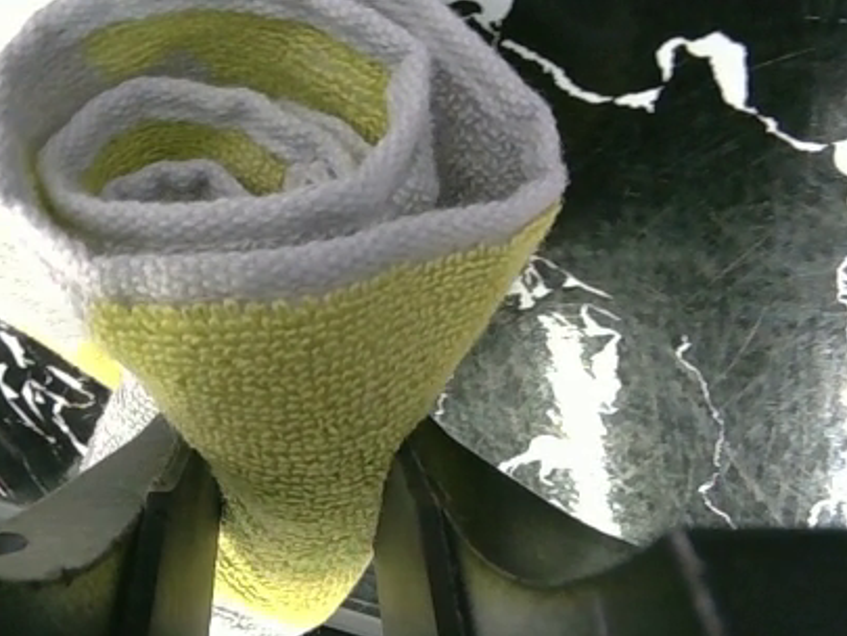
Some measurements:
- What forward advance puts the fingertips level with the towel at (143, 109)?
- 0.8 cm
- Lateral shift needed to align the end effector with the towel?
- left 2.0 cm
